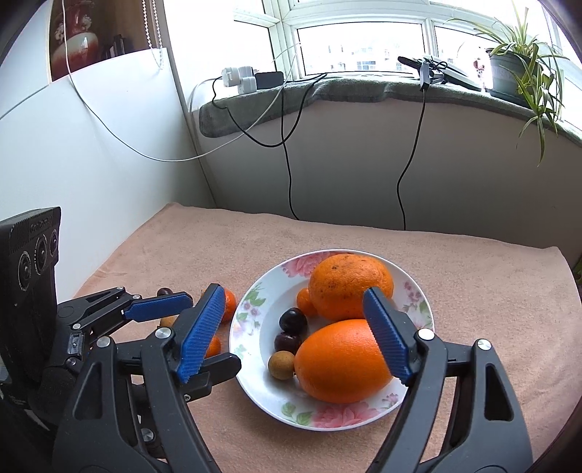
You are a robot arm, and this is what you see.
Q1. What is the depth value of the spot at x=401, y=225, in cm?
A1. 42.9 centimetres

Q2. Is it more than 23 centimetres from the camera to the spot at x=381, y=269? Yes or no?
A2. No

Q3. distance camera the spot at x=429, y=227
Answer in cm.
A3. 40.3 centimetres

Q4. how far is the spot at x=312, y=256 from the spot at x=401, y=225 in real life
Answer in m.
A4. 0.280 metres

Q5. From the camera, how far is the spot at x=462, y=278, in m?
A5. 0.204 metres

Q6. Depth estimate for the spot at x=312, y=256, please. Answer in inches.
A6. 9.5 inches

